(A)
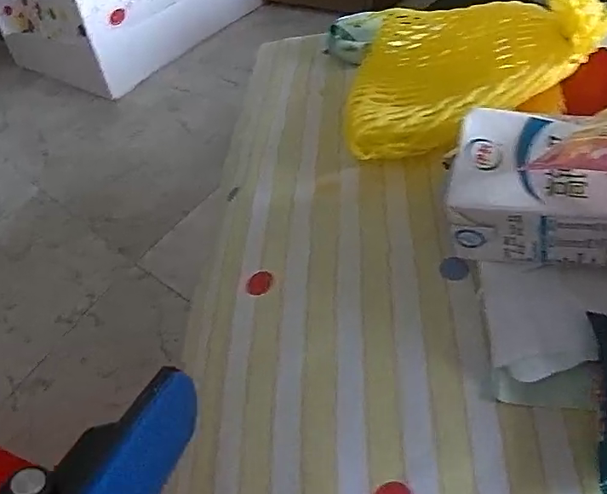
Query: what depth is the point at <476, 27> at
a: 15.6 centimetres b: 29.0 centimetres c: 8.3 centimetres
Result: b
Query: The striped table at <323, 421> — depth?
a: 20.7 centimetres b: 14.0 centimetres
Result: a
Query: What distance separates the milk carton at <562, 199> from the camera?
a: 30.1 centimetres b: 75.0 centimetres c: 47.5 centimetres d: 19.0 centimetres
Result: d
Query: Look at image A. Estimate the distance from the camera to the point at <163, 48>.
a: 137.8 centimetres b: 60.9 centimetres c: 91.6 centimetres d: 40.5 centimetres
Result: a
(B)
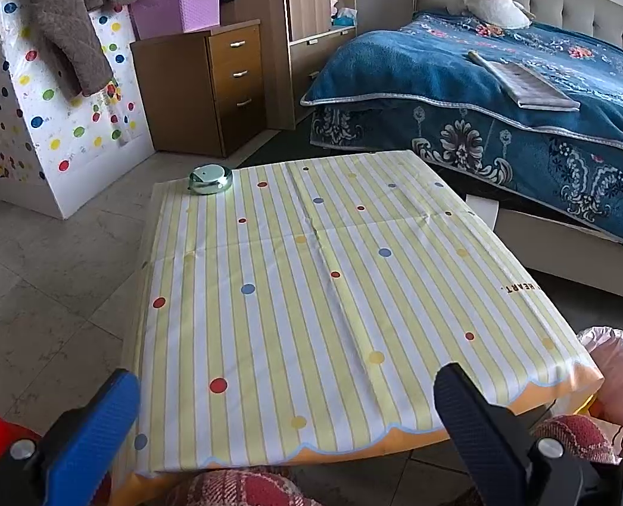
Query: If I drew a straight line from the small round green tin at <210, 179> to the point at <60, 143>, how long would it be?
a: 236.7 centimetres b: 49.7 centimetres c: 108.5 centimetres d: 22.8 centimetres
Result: c
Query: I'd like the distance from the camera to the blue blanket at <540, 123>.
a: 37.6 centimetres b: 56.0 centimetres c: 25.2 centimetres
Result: b
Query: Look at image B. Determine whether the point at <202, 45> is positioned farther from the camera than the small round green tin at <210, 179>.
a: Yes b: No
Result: a
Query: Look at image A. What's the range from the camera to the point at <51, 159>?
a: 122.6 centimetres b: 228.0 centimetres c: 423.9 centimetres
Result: a
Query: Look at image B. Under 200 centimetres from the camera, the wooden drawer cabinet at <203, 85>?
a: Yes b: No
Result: a
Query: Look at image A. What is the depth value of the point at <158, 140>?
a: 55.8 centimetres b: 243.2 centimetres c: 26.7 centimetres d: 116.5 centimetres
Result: d
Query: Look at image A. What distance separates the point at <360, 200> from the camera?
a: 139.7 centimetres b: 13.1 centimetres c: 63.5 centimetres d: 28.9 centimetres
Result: d
